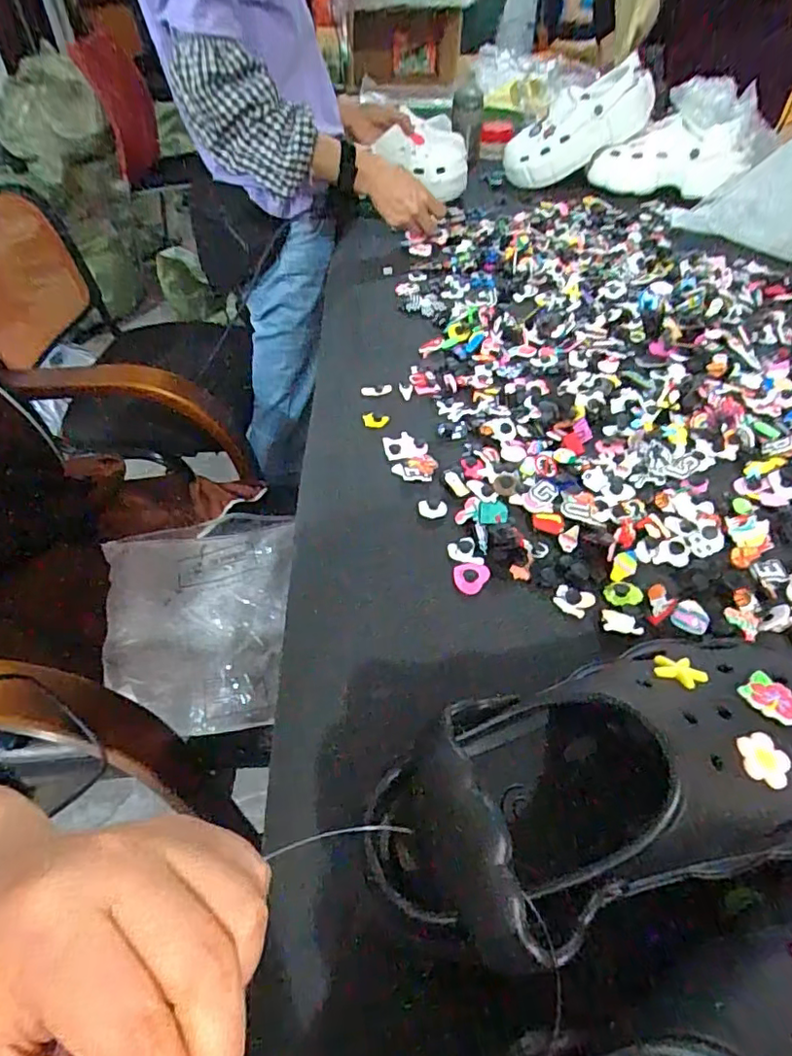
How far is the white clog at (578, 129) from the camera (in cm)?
107.9
